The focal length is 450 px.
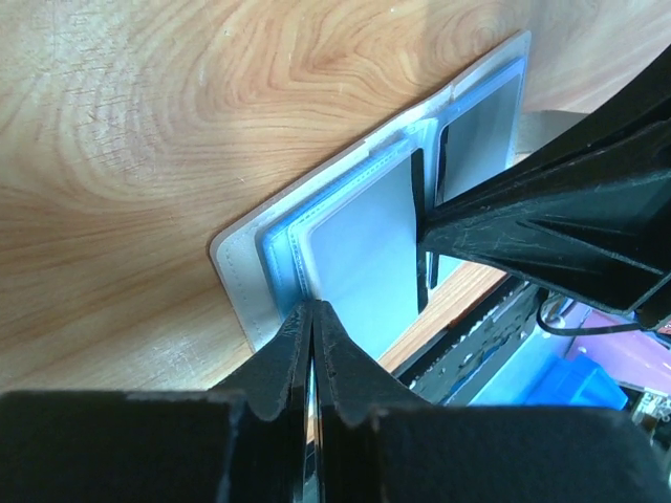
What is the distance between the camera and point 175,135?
96 millimetres

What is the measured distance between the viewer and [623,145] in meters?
0.14

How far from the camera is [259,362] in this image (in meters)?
0.09

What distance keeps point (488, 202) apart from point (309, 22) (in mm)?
88

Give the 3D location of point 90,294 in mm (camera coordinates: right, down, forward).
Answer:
(-54, 10, 97)

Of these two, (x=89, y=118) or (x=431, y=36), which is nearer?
(x=89, y=118)

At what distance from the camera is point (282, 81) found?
0.362 ft

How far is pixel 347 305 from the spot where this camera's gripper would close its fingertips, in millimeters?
22

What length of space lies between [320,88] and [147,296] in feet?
0.23

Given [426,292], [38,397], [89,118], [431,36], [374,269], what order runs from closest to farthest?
[38,397] < [89,118] < [431,36] < [374,269] < [426,292]

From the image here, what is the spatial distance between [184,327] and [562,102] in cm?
23.7

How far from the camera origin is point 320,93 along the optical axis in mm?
121

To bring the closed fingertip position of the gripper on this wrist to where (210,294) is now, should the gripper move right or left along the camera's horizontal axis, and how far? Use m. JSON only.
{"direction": "left", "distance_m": 0.027}

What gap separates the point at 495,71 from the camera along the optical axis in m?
0.18

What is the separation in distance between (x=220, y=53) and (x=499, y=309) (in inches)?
12.41

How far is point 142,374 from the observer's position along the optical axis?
11.9 cm

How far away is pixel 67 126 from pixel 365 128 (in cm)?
8.6

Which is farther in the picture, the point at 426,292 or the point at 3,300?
the point at 426,292

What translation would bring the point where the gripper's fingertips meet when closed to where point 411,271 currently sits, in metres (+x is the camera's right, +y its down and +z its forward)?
(0.040, -0.010, 0.042)

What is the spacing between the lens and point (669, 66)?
143 millimetres

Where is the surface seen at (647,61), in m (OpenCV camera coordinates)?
(0.233, -0.143, 0.348)

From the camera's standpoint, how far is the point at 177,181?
0.332ft

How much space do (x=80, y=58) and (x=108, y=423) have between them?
0.230 ft

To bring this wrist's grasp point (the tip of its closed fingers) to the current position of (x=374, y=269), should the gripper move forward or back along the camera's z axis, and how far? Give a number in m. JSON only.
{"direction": "forward", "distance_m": 0.021}

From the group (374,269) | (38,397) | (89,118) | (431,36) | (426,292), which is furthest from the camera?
(426,292)

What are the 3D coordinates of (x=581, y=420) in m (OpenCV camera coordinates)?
(0.018, 0.013, 0.034)
